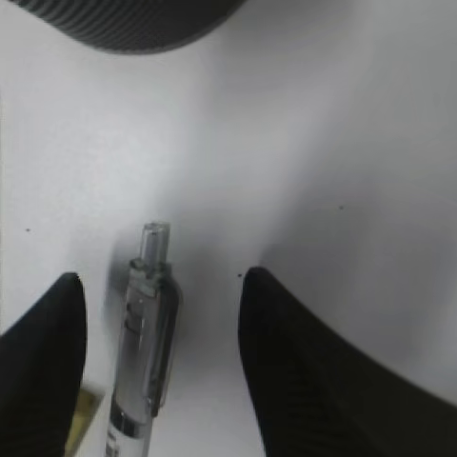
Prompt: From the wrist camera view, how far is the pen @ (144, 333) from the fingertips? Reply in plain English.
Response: The pen @ (144, 333) lies roughly 1.0 cm from the fingertips.

